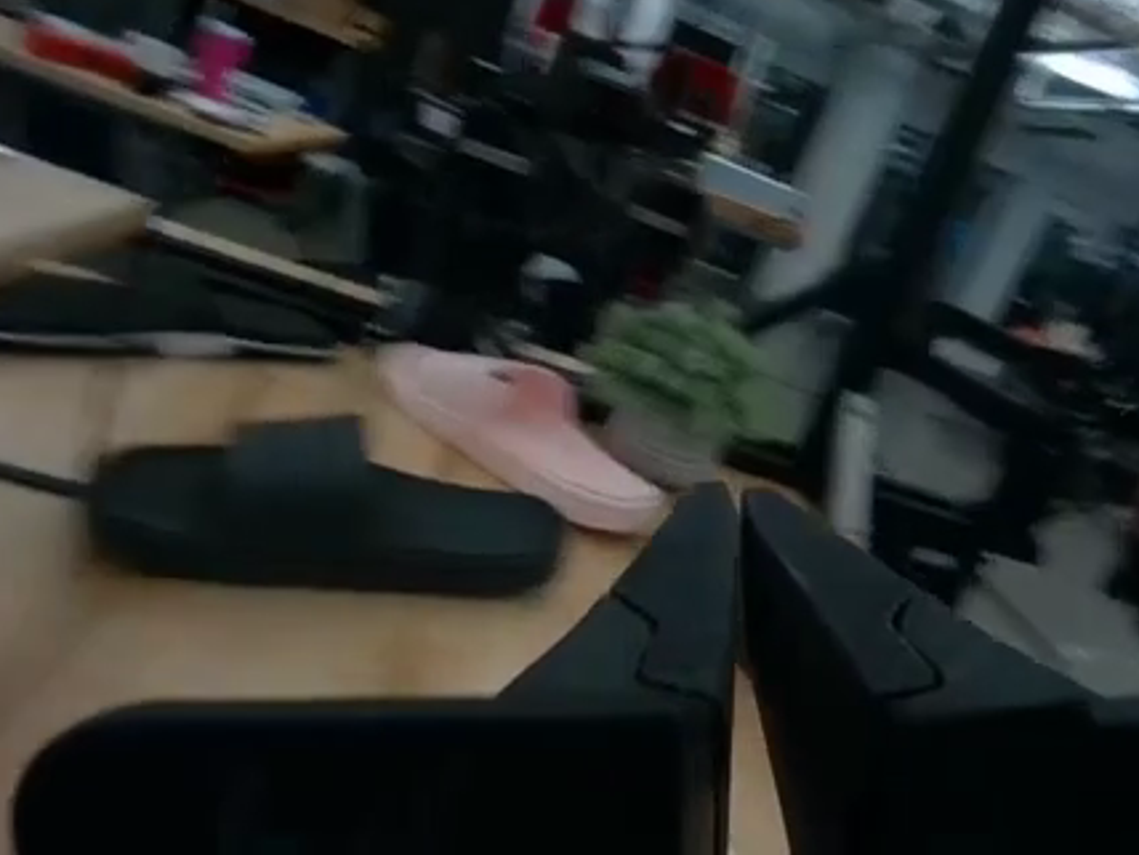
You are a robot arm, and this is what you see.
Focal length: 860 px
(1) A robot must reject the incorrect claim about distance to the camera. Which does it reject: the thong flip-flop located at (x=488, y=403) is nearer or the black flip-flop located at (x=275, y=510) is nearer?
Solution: The thong flip-flop is nearer
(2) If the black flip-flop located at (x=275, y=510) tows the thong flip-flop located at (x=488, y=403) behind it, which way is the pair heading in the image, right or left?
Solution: Left
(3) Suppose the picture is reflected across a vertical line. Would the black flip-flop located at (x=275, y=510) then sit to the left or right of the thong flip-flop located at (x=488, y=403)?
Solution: Right
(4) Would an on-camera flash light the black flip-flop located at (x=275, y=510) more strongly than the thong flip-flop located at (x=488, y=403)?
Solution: Yes
